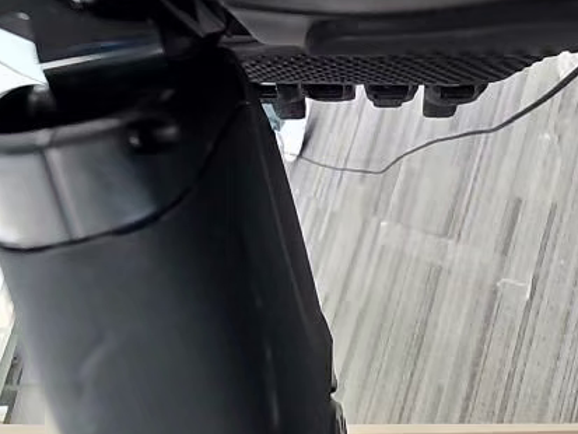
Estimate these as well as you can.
**Question:** How much further away from here is the surface at (377, 286) than the surface at (261, 167)?
**Answer:** 1043 mm

**Question:** What's the length of the vector from the surface at (377, 286) to the surface at (280, 206)?
**Answer:** 1080 mm

**Question:** Work out which of the surface at (430, 206) and the surface at (280, 206) is closer to the camera.
**Answer:** the surface at (280, 206)

